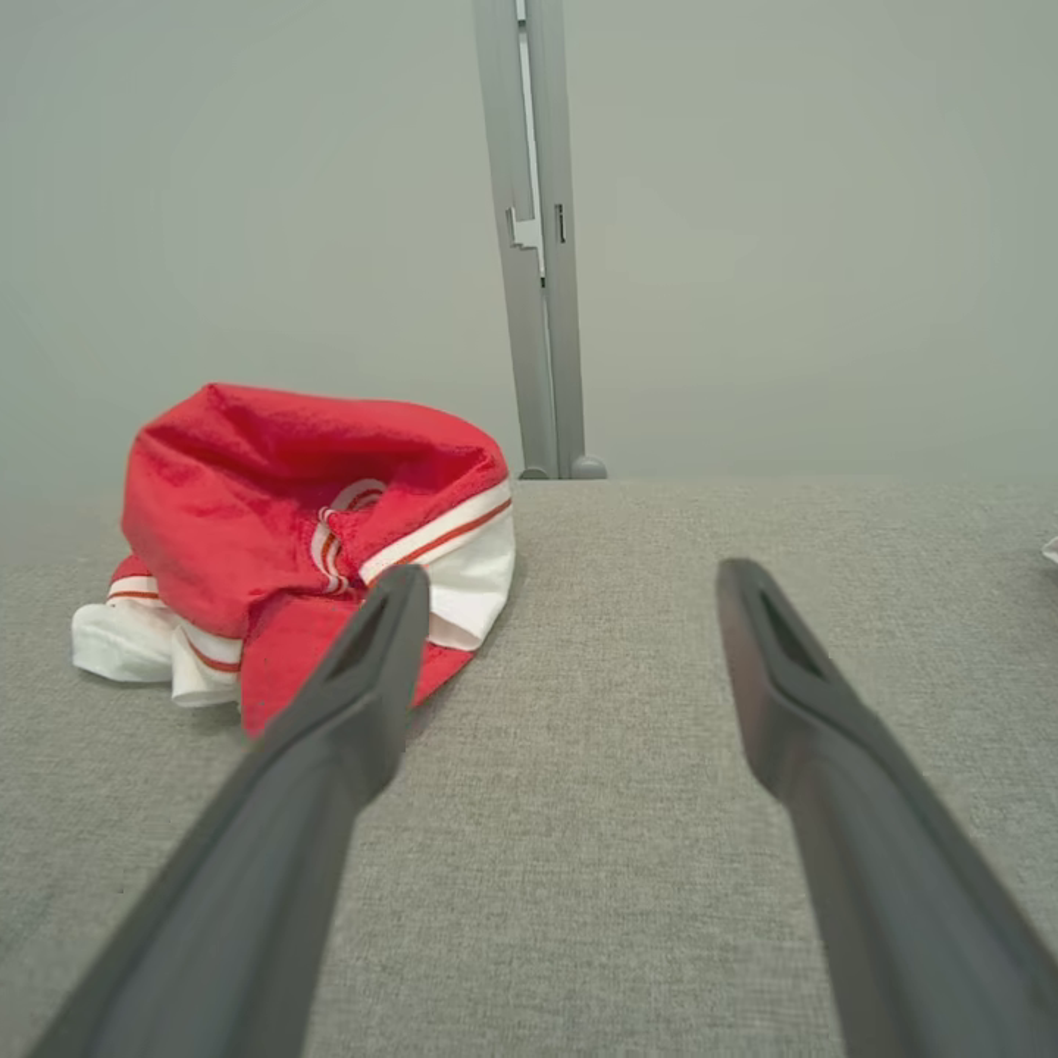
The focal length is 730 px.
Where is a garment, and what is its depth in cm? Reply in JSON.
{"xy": [297, 516], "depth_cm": 34.1}
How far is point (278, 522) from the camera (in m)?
0.329
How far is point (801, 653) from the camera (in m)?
0.091
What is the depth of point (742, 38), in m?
0.600
